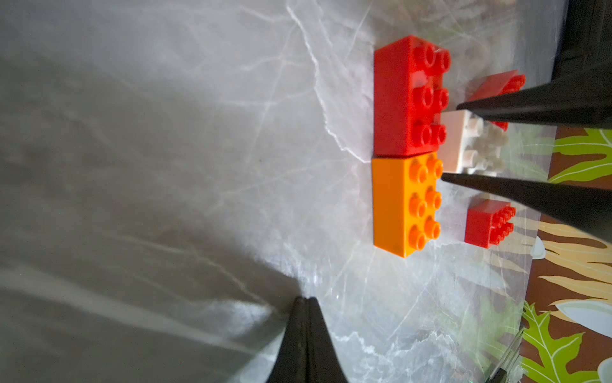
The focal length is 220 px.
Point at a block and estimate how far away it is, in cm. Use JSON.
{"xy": [411, 63], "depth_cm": 9.5}
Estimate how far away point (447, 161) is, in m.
0.121
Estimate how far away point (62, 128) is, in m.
0.050
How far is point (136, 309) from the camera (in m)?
0.062
